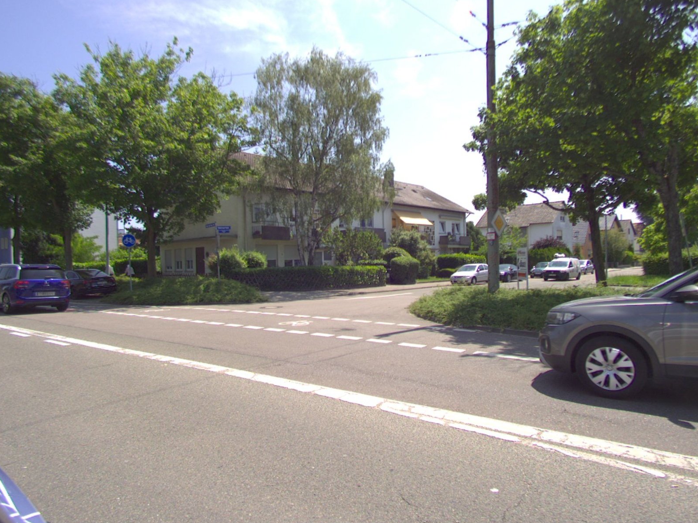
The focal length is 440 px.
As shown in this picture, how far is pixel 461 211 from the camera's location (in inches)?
1933

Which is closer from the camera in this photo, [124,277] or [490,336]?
[490,336]

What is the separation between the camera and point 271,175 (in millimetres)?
23074

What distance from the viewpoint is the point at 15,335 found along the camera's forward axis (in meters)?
9.78

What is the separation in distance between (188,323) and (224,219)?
62.3 feet

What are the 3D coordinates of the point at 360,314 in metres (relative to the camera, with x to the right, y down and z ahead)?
(0.37, 1.59, 13.53)

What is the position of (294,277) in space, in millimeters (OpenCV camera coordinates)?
(-2989, 850, 23734)

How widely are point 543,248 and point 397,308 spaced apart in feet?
156

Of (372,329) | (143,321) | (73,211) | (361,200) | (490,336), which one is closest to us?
(490,336)

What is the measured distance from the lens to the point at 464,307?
443 inches

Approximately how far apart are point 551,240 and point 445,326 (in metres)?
60.4

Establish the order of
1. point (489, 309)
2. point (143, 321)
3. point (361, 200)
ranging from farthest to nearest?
point (361, 200) → point (143, 321) → point (489, 309)

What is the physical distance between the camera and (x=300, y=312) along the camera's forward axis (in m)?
14.3

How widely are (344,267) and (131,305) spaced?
13.4 metres

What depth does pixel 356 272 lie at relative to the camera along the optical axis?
26.4 metres

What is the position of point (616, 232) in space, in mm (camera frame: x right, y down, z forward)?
(44531, -4766, 73525)

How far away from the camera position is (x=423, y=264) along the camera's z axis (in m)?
35.2

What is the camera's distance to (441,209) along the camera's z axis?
4555cm

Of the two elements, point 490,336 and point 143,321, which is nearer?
point 490,336

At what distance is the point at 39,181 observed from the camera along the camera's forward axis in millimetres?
23890

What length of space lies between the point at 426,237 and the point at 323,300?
2488 cm

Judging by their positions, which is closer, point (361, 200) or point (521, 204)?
point (521, 204)

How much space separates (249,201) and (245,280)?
730cm
